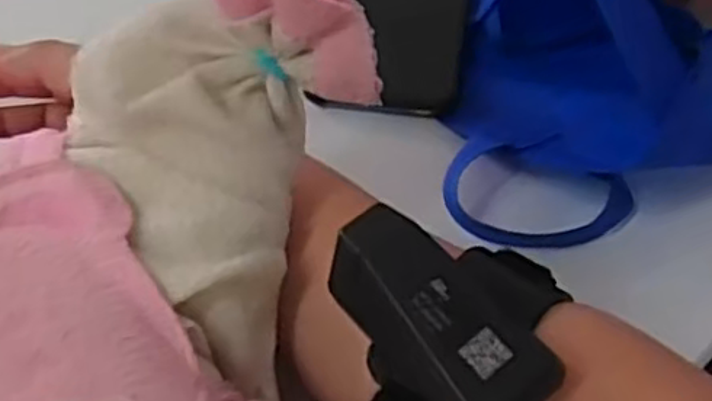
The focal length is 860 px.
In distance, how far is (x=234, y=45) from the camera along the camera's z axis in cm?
27.5

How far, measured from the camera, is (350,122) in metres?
0.427

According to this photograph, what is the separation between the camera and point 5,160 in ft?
0.970

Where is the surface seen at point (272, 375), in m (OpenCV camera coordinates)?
(-0.026, 0.057, 0.288)

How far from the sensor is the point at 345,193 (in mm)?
314

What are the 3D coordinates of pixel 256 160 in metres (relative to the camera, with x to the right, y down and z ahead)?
(-0.030, -0.013, 0.274)

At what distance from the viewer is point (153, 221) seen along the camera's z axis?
0.275 metres

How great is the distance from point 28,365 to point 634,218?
25.6 centimetres

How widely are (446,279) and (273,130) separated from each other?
80 mm

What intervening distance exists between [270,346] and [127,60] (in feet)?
0.334

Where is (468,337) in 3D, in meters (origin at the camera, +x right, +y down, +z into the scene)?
(0.031, 0.036, 0.228)

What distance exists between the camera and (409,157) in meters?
0.414

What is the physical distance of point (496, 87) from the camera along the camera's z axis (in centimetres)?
42.0

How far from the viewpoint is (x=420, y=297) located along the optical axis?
234 mm

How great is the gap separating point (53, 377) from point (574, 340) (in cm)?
14.4

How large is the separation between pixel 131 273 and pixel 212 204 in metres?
0.031

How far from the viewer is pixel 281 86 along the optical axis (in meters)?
0.279

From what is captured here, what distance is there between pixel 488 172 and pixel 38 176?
199 mm
